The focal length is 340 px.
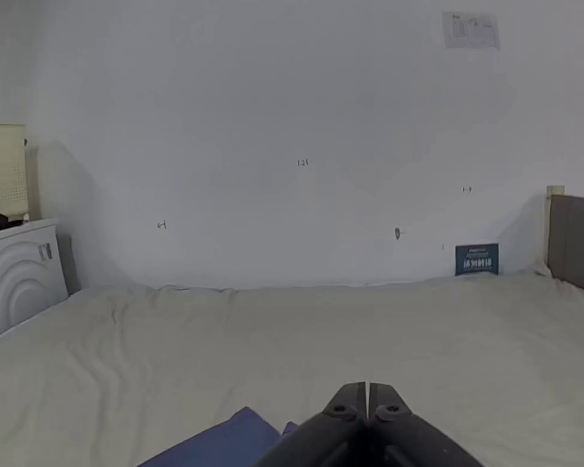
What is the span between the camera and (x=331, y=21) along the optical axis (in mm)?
1143

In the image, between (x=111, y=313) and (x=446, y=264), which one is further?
(x=446, y=264)

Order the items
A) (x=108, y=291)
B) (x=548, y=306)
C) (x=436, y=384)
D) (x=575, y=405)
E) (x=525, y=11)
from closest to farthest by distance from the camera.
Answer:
(x=575, y=405)
(x=436, y=384)
(x=548, y=306)
(x=525, y=11)
(x=108, y=291)

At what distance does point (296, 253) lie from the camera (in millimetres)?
1309

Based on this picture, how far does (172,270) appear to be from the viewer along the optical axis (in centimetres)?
145.1

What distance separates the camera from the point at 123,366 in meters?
0.725

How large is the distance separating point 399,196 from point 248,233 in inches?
23.59

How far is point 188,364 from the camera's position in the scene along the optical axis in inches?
28.82

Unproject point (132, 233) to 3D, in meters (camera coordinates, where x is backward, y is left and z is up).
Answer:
(-1.476, 0.739, 0.001)

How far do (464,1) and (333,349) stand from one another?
1332mm

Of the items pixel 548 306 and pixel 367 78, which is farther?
pixel 367 78

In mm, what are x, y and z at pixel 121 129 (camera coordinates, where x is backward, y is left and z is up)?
(-1415, 799, 463)

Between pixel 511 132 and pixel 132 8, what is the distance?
5.853ft

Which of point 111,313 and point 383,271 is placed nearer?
point 111,313

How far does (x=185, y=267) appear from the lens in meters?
1.432

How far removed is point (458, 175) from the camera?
1.128m

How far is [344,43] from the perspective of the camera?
114.7 centimetres

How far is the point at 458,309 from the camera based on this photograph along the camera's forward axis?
84.3 cm

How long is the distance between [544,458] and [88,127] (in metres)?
1.957

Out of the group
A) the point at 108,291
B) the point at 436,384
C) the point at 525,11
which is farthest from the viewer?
the point at 108,291

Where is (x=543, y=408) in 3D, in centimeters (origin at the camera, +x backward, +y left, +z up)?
(-38.8, -38.6, -28.9)

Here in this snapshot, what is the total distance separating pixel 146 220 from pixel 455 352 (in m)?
1.320

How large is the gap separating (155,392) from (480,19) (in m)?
1.569
